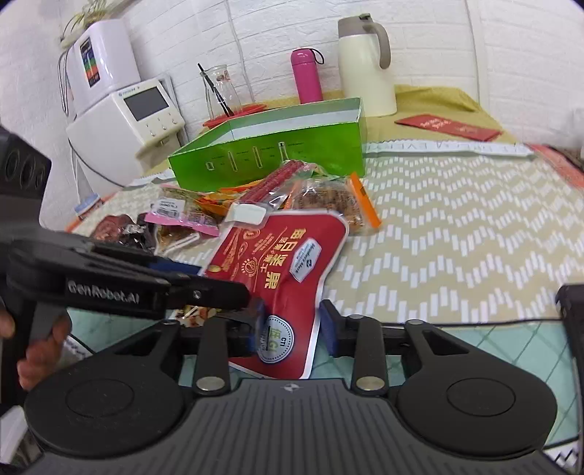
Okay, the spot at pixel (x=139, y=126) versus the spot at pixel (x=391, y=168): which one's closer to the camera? The spot at pixel (x=391, y=168)
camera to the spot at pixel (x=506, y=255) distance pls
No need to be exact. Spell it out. One hundred sixty-two millimetres
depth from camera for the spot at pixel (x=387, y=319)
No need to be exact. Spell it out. One hundred fifty-five millimetres
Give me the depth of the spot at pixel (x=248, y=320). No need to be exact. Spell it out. One hundred five millimetres
